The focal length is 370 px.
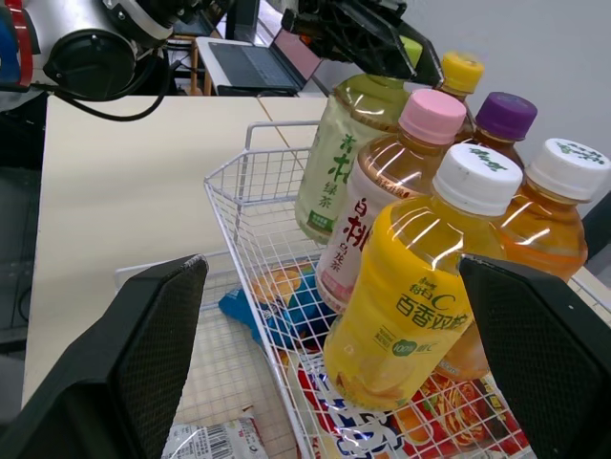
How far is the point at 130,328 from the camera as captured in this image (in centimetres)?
6.3

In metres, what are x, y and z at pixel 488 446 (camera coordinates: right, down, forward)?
(0.165, 0.200, 0.339)

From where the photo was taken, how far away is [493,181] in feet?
0.459

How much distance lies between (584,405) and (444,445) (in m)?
0.329

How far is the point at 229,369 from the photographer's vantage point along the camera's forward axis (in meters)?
0.403

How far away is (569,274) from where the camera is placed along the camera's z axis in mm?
196

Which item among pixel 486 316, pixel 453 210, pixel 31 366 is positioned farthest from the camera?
pixel 31 366

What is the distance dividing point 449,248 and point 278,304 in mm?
241

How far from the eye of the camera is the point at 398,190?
0.205 meters

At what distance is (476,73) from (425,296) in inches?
7.59

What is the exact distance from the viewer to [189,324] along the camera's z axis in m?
0.086

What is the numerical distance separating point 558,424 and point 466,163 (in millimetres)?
101

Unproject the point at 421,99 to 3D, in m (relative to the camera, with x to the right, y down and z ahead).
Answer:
(0.061, -0.069, 0.201)

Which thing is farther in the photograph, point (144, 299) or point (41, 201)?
point (41, 201)

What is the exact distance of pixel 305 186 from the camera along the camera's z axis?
0.319 m

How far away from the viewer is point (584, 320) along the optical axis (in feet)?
0.212

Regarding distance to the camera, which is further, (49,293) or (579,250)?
(49,293)
